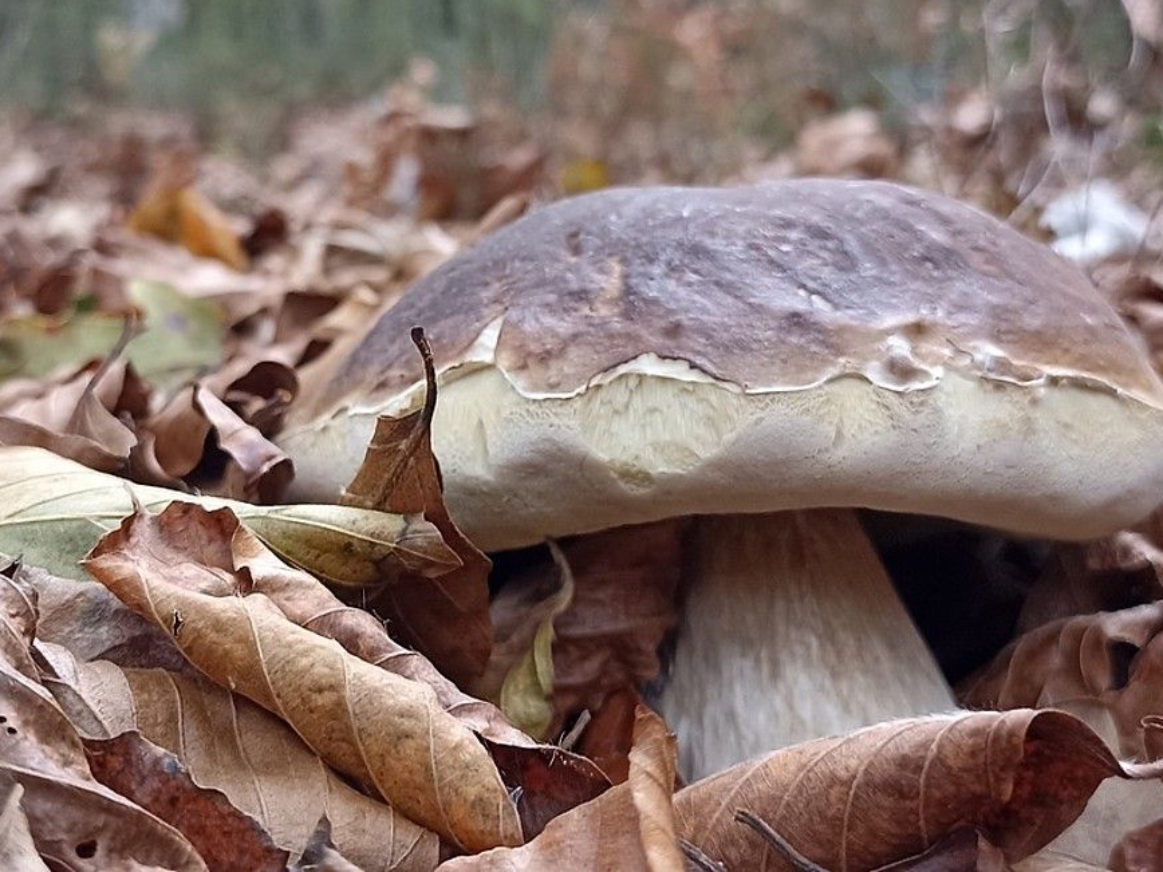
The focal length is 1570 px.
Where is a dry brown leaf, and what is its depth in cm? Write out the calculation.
Pixel: (304, 674)
Edge pixels: (118, 528), (519, 843)
Size in the image = √((519 - 118)² + (843 - 528)²) = 510 px
Actual size ≈ 6.4 cm
Depth = focal length · actual size / size in the image = 1570 · 6.4 / 510 = 19.7 cm
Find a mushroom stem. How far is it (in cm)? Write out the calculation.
Pixel: (788, 640)
Edge pixels: (657, 701), (901, 603)
Size in the image = √((901 - 657)² + (701 - 603)²) = 263 px
Actual size ≈ 4.2 cm
Depth = focal length · actual size / size in the image = 1570 · 4.2 / 263 = 25.1 cm
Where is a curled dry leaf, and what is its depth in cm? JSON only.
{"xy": [97, 504], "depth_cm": 22.3}
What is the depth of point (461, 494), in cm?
22.9
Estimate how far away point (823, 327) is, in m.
0.219
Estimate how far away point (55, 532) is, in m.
0.219
